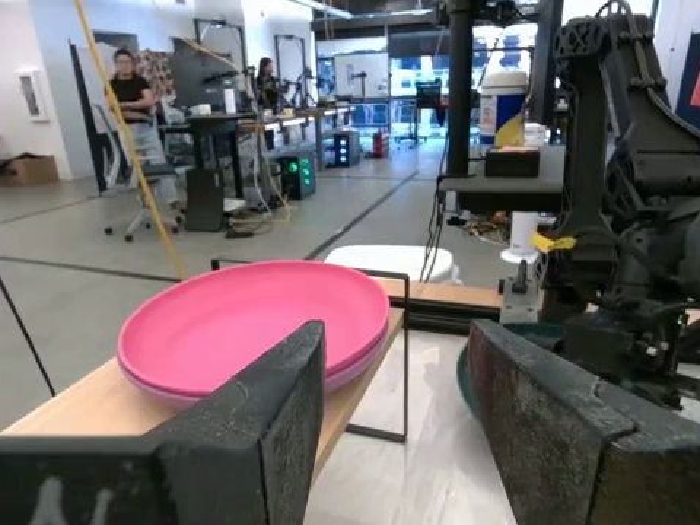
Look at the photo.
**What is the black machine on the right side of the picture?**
A robot arm

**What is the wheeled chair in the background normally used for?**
It is used for sitting on, usually while working at a desk.

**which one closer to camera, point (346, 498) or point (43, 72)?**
In the comparison between point (346, 498) and point (43, 72), the closer to the camera is point (346, 498).

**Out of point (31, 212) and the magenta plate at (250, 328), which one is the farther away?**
Of point (31, 212) and the magenta plate at (250, 328), the more remote from the camera is point (31, 212).

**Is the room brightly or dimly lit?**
Brightly lit

